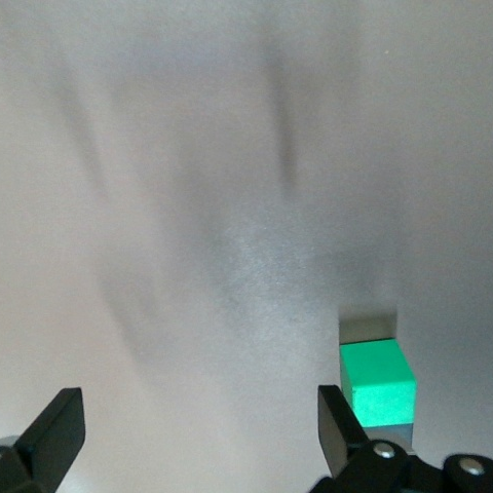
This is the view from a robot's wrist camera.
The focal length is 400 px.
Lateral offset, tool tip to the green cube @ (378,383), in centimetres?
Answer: 9.2 right
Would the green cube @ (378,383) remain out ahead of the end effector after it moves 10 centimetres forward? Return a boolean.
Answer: false
